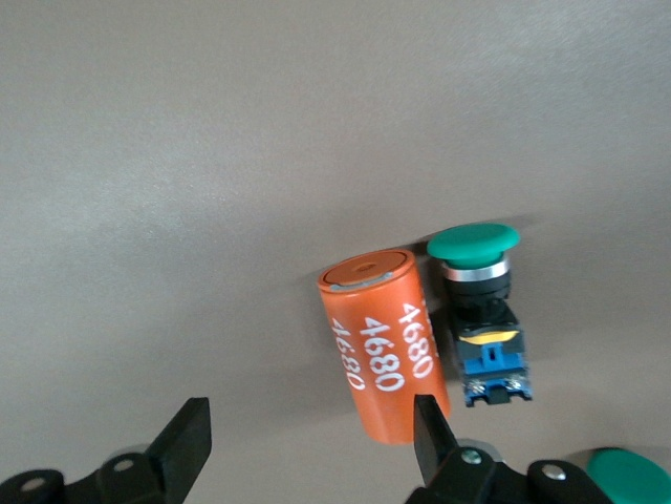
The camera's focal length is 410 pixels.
How much farther forward along the gripper's pointing direction is the orange cylinder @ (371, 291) than the fingertips?
0.5 cm
Check the distance from my fingertips to the green button @ (472, 246).
9.4 cm
Relative to where the hand is now, is the orange cylinder left or right?
right
